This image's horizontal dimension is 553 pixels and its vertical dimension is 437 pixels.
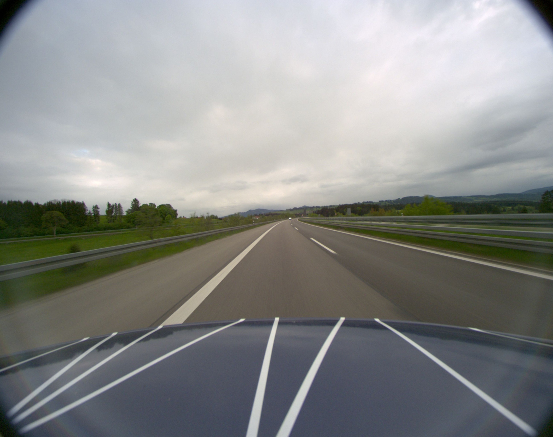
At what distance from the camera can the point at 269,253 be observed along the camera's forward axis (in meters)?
9.16

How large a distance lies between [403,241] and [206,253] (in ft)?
34.0

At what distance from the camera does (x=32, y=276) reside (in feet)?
14.0

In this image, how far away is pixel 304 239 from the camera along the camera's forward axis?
45.9 ft

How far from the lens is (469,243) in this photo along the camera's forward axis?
7.09 meters

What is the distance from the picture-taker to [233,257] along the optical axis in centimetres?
843

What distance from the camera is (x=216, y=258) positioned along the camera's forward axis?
27.6 feet

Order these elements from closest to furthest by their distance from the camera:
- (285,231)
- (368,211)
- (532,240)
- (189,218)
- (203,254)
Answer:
(532,240) → (203,254) → (285,231) → (189,218) → (368,211)

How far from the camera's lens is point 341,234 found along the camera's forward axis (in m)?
16.3

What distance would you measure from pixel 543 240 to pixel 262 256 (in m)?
8.56

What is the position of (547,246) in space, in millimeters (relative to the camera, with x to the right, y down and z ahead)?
(6991, 656, 5022)

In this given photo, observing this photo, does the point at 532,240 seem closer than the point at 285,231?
Yes

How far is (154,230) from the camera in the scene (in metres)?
27.3

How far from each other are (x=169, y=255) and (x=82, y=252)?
27484 mm

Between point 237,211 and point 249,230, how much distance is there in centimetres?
2787

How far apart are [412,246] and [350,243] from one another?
2964 mm

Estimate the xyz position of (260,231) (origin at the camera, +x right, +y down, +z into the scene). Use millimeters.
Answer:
(-2173, 1385, 25091)

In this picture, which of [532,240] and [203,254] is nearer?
[532,240]

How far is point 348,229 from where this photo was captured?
19.3 metres

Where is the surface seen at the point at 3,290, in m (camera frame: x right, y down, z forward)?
(-5.70, 1.45, 4.04)

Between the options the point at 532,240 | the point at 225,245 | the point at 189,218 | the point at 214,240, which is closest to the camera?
the point at 532,240

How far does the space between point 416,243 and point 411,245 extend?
0.31 m

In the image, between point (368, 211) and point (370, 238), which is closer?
point (370, 238)
